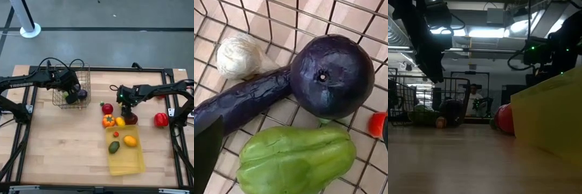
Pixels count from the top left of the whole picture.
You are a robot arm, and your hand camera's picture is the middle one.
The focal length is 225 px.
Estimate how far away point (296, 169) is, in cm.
17.7
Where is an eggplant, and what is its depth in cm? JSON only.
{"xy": [235, 103], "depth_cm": 20.7}
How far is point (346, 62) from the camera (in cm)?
16.7
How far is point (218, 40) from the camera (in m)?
0.259
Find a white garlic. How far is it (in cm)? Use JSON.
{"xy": [238, 55], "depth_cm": 21.0}
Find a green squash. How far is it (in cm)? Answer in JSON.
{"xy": [294, 162], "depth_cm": 17.8}
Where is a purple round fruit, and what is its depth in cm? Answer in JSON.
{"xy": [331, 77], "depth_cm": 16.6}
